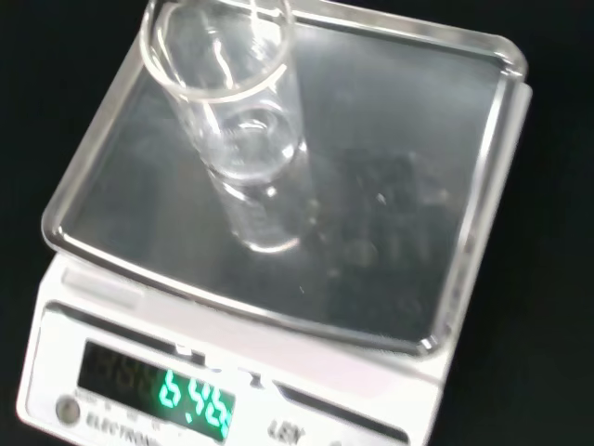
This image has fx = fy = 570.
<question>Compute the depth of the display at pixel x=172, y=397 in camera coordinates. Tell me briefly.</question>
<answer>Looking through the camera, the display at pixel x=172, y=397 is about 0.261 m away.</answer>
